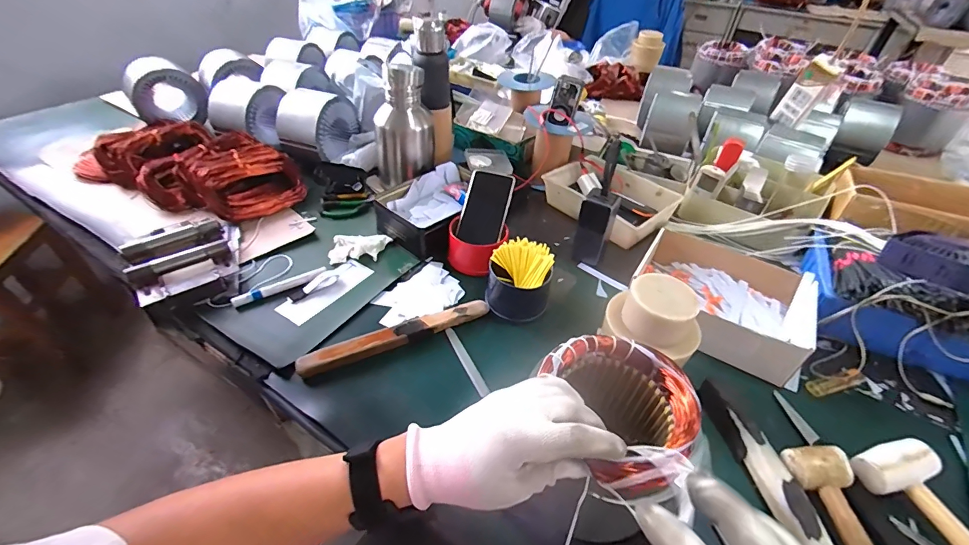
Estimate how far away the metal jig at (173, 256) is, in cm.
67.8
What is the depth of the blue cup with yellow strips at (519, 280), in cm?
66.2
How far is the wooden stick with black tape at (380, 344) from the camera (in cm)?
60.0
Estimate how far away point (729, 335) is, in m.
0.62
